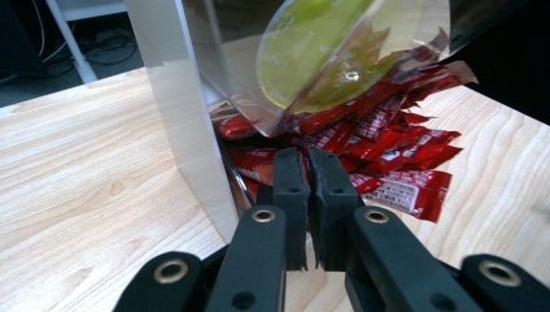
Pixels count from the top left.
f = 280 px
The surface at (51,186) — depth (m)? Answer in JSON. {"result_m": 0.238}
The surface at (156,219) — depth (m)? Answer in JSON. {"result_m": 0.223}
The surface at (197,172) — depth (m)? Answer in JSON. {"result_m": 0.186}
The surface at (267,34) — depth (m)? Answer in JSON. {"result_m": 0.075}
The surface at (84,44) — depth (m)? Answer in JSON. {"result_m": 1.651}
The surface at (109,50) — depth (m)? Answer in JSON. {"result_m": 1.636}
